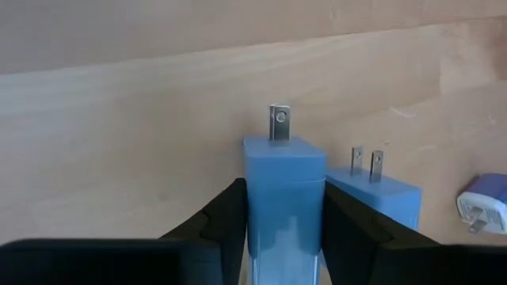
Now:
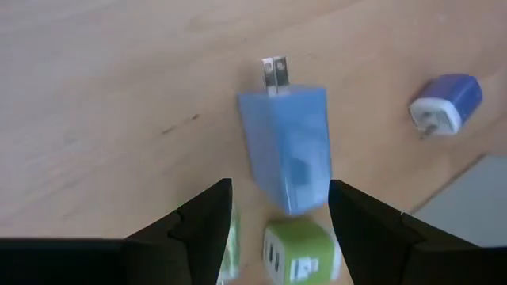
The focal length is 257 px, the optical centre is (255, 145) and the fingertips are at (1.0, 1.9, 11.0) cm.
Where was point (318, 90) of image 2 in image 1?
[411, 189]
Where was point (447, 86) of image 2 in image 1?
[497, 186]
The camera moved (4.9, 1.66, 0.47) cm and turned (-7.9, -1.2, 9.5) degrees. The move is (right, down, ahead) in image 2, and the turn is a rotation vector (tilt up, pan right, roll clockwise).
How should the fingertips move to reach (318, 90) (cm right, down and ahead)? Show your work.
Same point in image 1: (411, 189)
Lens distortion: small
Without the rotation = (411, 189) rotated by (7.9, 1.2, -9.5) degrees = (420, 127)
Parallax in x = 420 - 318 = 102 px
Pixels from centre = 420 - 255 = 165 px
Depth = (focal length * move right - pixels from centre * move ahead) / parallax = (257 * 4.9 - 165 * 0.47) / 102 = (1259.3 - 77.55) / 102 = 1181.75 / 102 = 11.6 cm
Right of the camera = (x - centre x) * depth / focal length = (318 - 255) * 11.6 / 257 = 2.8 cm
Down from the camera = (y - centre y) * depth / focal length = (90 - 145) * 11.6 / 257 = -2.5 cm
From the fingertips = (right, down, depth) - fingertips = (2.8, -2.5, 11.6) - (1.0, 1.9, 11.0) = (1.8, -4.4, 0.6) cm
Between the fingers? no
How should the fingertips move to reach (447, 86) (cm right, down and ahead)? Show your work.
Same point in image 1: (497, 186)
Lens distortion: small
Without the rotation = (497, 186) rotated by (7.9, 1.2, -9.5) degrees = (508, 109)
Parallax in x = 508 - 447 = 61 px
Pixels from centre = 508 - 255 = 253 px
Depth = (focal length * move right - pixels from centre * move ahead) / parallax = (257 * 4.9 - 253 * 0.47) / 61 = (1259.3 - 118.91) / 61 = 1140.39 / 61 = 18.7 cm
Right of the camera = (x - centre x) * depth / focal length = (447 - 255) * 18.7 / 257 = 14.0 cm
Down from the camera = (y - centre y) * depth / focal length = (86 - 145) * 18.7 / 257 = -4.3 cm
From the fingertips = (right, down, depth) - fingertips = (14.0, -4.3, 18.7) - (1.0, 1.9, 11.0) = (13.0, -6.2, 7.7) cm
Between the fingers? no
